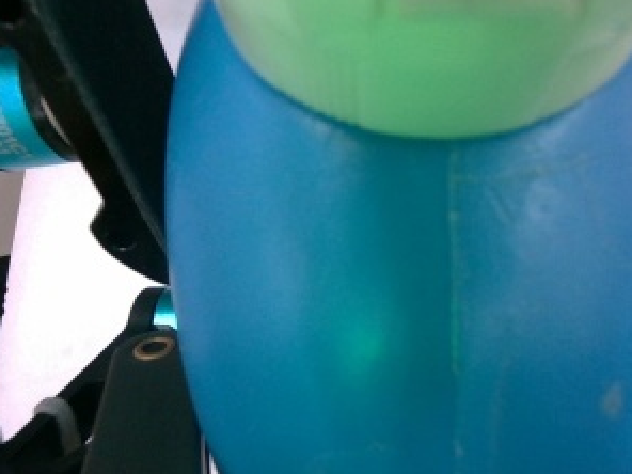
Along the camera's viewing axis, the spot at (396, 295) is 0.044 metres out.
The depth gap between the spot at (443, 156) and the farther spot at (86, 257) is 0.224 metres.
In terms of distance to the camera, between the spot at (376, 225) and the spot at (84, 259) the larger belongs to the spot at (84, 259).
Relative to the camera, the spot at (417, 291) sits at a depth of 0.044 metres.
The spot at (396, 295) and the spot at (417, 291) are 0.002 metres apart.
